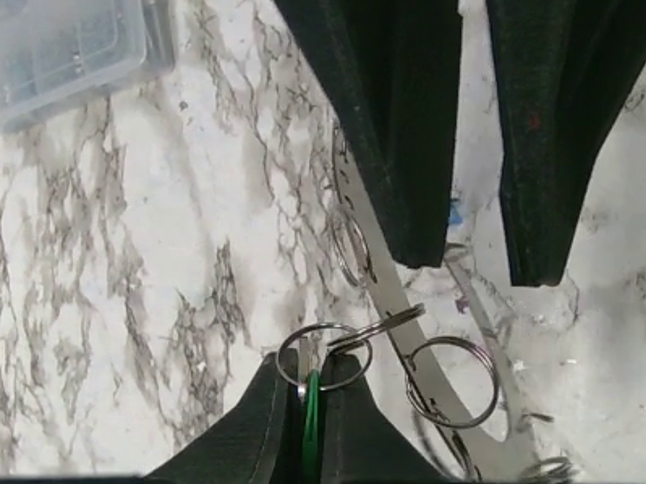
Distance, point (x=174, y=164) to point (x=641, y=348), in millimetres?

328 millimetres.

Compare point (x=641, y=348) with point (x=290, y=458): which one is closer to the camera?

Point (x=290, y=458).

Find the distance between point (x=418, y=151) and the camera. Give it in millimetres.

137 millimetres.

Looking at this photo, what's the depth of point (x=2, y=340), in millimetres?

562 millimetres.

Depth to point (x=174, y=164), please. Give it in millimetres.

465 millimetres.

